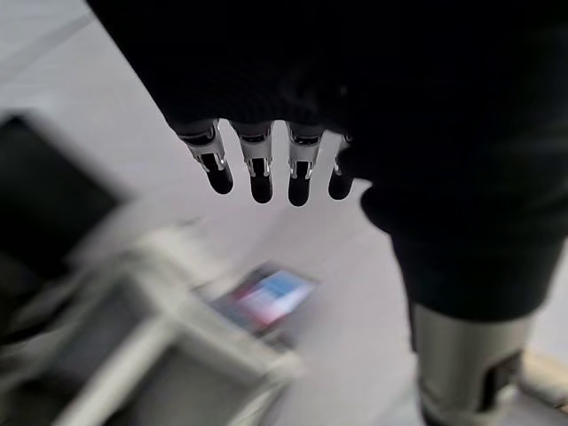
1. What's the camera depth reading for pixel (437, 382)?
about 14.2 centimeters
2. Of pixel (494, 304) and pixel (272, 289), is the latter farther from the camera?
yes
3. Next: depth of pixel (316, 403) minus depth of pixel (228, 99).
about 65.1 centimeters
